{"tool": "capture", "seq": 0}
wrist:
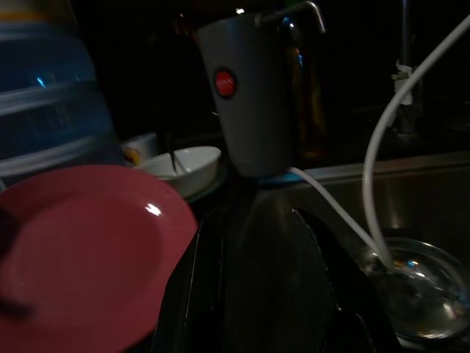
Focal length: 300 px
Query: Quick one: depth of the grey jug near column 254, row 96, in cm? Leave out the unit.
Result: 45.1
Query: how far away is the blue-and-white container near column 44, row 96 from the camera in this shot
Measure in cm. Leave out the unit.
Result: 51.0
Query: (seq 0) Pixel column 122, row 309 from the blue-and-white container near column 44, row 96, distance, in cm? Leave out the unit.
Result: 44.6
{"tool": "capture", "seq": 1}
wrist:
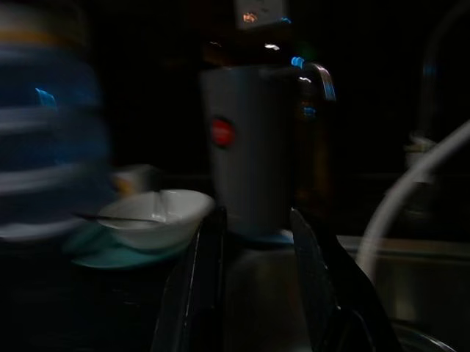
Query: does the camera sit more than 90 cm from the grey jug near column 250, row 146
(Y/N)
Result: N.
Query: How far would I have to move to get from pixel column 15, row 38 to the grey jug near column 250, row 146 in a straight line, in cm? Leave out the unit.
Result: 42.1
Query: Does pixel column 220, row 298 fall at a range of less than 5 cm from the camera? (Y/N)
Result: N.
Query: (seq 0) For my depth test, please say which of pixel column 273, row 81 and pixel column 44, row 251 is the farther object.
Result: pixel column 273, row 81
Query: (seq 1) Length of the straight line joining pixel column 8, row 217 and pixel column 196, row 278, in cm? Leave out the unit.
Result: 60.7
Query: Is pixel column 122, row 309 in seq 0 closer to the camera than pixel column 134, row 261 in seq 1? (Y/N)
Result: Y.
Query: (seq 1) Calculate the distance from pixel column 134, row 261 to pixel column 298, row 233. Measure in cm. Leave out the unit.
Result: 36.8
